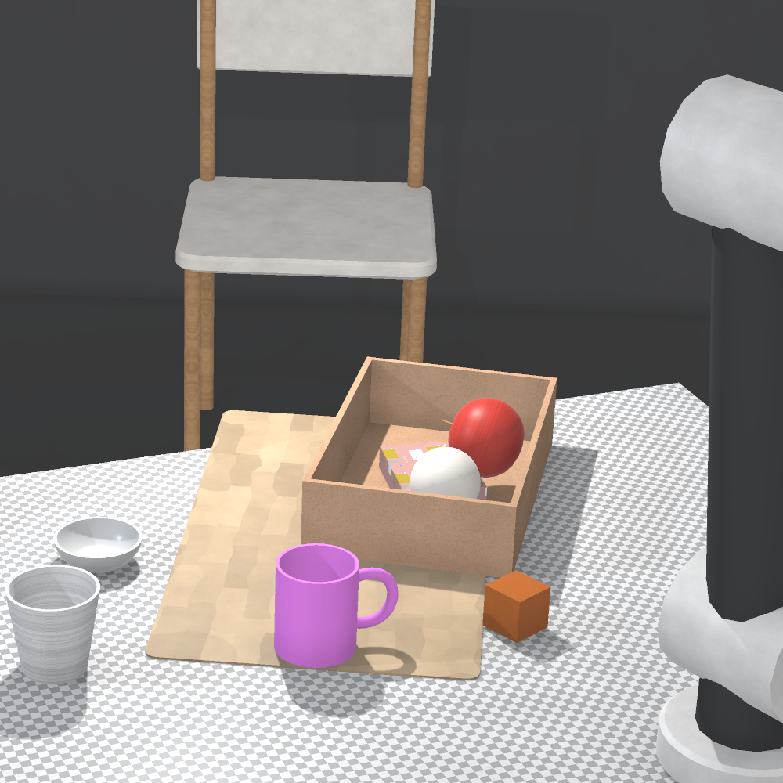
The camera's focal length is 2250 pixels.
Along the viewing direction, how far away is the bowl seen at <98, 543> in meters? 2.10 meters
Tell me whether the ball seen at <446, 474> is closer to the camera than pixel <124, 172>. yes
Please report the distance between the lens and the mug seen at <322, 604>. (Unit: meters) 1.90 meters
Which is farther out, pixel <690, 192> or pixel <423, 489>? pixel <423, 489>
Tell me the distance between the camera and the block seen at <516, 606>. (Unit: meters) 1.97 meters
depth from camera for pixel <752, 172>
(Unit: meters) 1.53 meters
